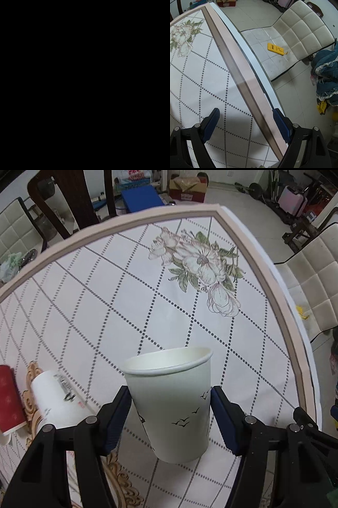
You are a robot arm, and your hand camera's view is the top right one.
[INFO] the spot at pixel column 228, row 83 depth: 6.1 inches
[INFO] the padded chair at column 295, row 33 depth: 18.5 inches
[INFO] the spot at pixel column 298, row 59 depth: 23.3 inches
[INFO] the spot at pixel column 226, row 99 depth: 5.9 inches
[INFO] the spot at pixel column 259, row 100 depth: 6.6 inches
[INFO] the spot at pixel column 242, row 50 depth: 6.8 inches
